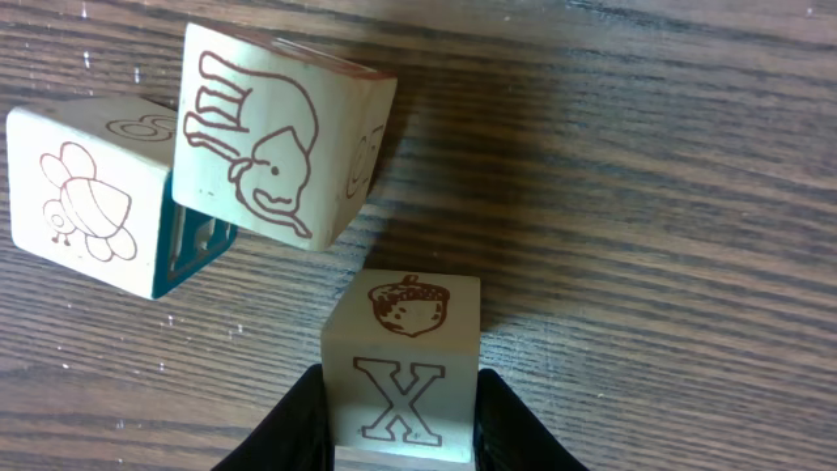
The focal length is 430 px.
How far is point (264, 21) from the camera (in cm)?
9.1
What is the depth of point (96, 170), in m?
0.075
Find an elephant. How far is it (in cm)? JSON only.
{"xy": [283, 138], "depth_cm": 6.7}
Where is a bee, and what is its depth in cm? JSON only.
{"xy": [89, 196], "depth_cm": 7.7}
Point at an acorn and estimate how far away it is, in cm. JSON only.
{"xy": [411, 308], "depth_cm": 9.0}
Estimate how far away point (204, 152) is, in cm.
7.0
